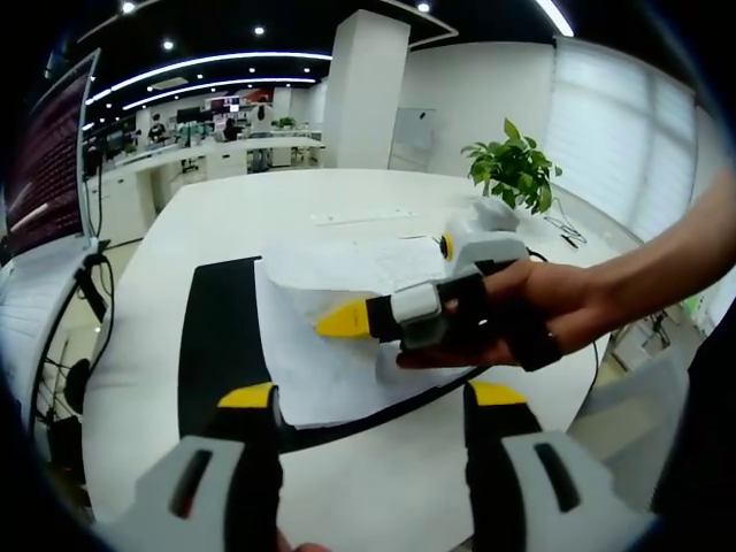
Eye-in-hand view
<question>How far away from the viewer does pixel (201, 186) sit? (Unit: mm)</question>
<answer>729 mm</answer>
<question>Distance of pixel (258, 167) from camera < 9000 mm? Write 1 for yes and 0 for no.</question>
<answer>1</answer>
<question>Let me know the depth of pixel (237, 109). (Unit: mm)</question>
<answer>3427 mm</answer>
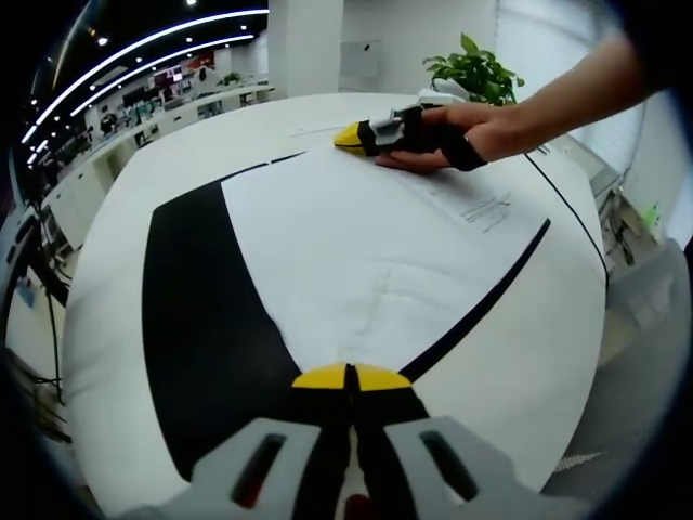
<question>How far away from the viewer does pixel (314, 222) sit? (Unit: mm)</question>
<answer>203 mm</answer>
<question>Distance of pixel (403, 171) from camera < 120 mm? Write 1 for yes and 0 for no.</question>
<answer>0</answer>
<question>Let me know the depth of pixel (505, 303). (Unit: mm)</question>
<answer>154 mm</answer>
